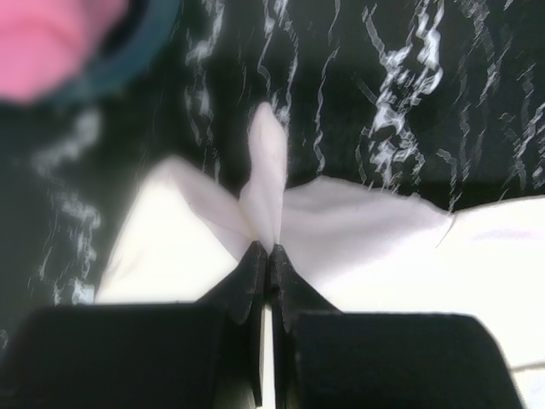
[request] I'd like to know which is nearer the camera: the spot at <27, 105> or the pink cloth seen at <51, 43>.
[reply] pink cloth seen at <51, 43>
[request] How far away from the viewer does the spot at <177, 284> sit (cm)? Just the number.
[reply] 28.6
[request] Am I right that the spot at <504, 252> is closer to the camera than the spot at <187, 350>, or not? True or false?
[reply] False.
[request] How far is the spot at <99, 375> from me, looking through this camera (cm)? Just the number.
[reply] 3.0
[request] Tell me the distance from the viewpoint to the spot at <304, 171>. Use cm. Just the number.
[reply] 28.8
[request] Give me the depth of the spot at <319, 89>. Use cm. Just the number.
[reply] 27.6
